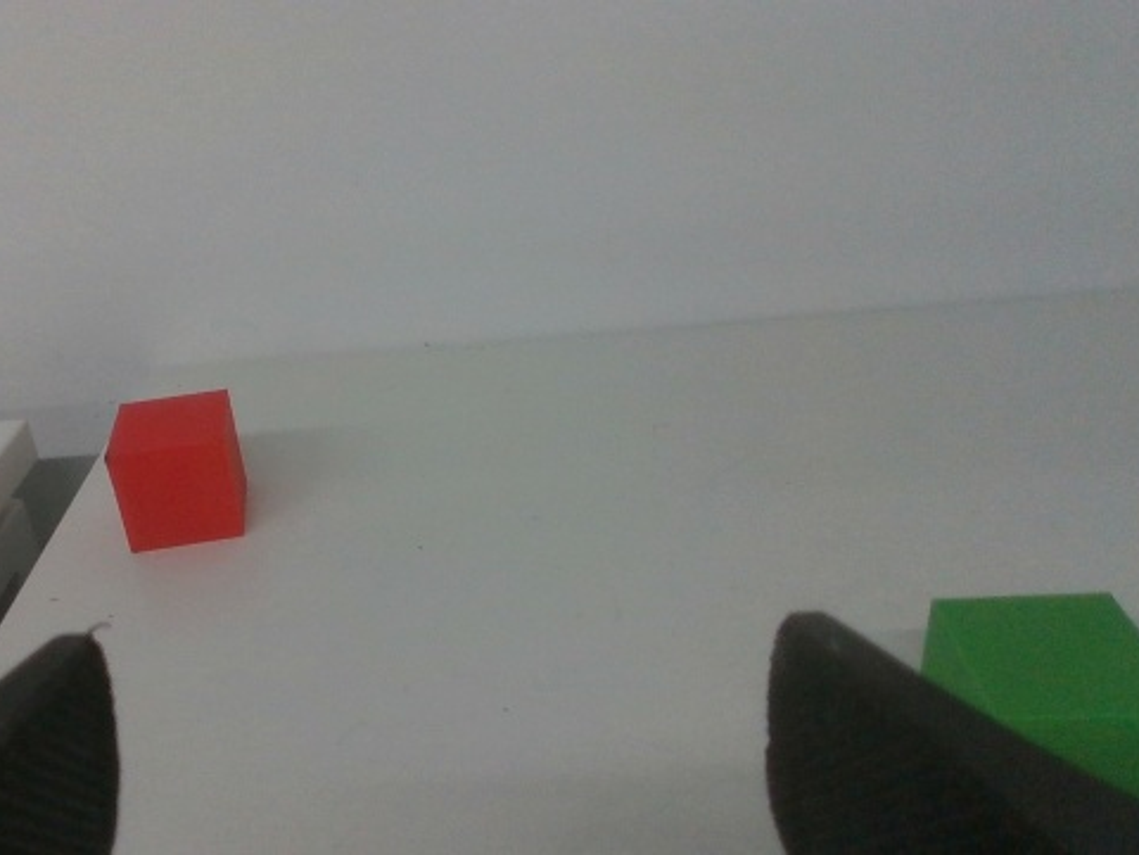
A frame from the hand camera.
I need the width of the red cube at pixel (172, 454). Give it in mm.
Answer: Edge to edge, the red cube at pixel (172, 454) spans 55 mm.
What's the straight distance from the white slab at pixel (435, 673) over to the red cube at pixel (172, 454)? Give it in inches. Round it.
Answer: The Euclidean distance from the white slab at pixel (435, 673) to the red cube at pixel (172, 454) measures 6 in.
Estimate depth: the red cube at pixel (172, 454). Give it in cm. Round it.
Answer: In this image, the depth of the red cube at pixel (172, 454) is roughly 46 cm.
